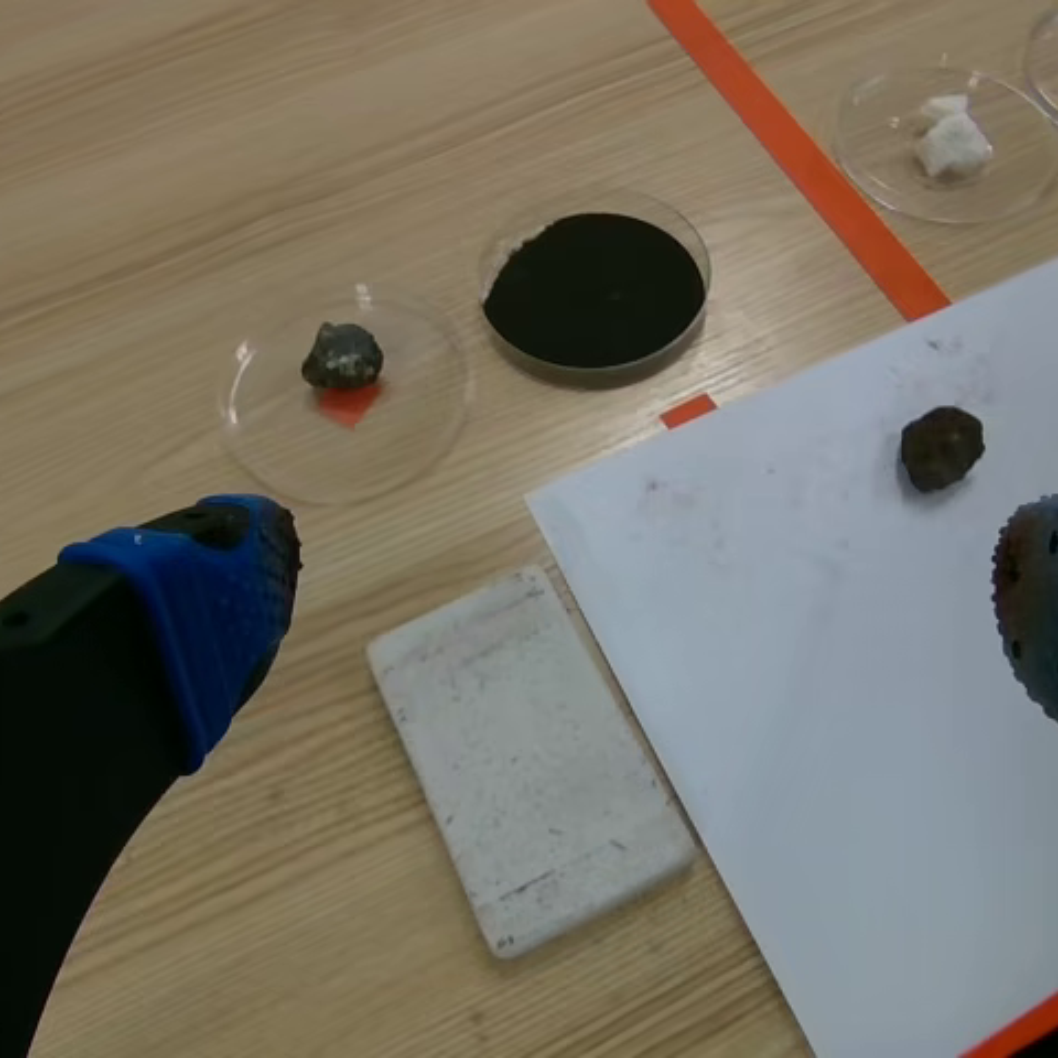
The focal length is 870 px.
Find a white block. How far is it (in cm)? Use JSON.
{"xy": [527, 757], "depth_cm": 25.0}
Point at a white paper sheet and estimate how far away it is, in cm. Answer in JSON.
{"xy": [898, 708], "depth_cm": 26.2}
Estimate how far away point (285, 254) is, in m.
0.356
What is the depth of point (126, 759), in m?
0.084
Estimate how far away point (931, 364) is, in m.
0.315
